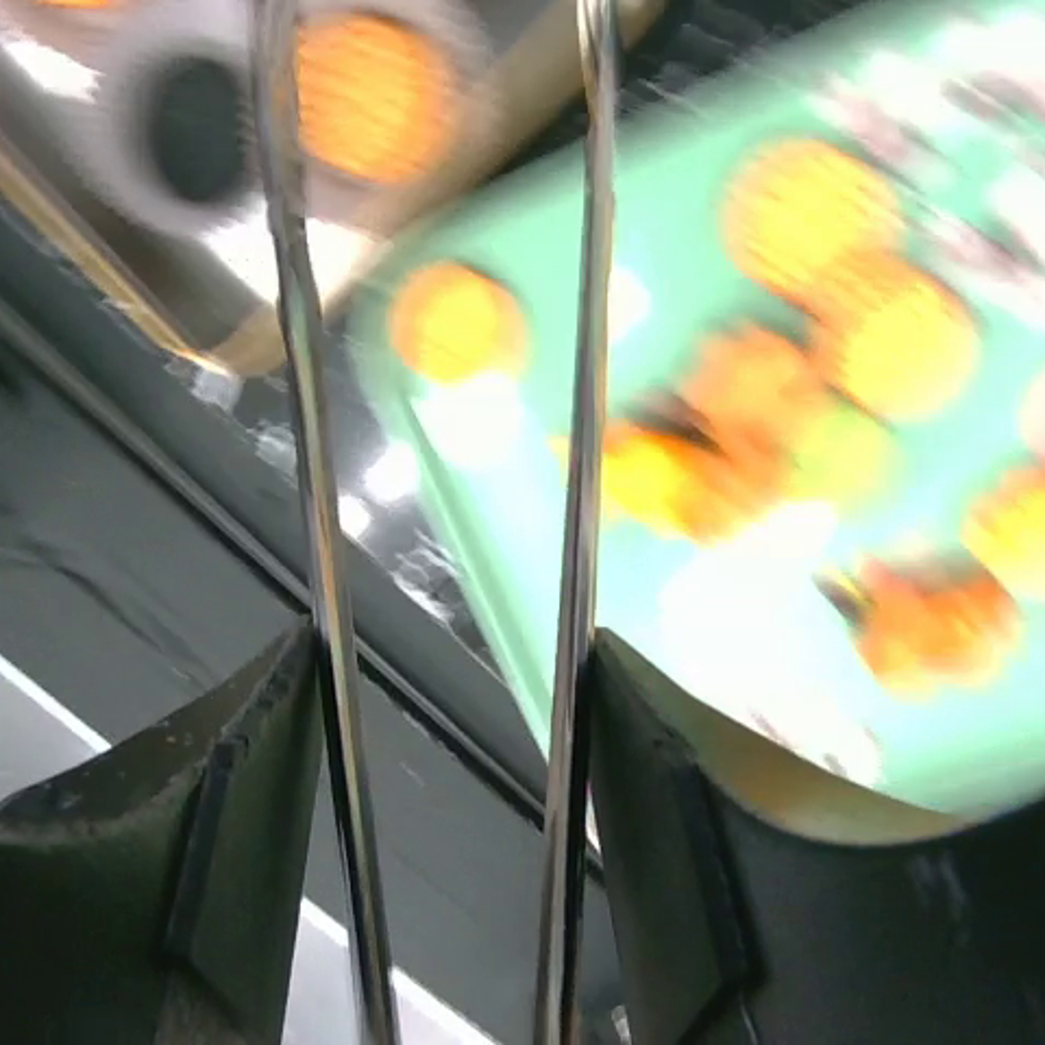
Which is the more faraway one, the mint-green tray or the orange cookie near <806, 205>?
the mint-green tray
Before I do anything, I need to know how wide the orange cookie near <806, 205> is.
2.3 inches, roughly.
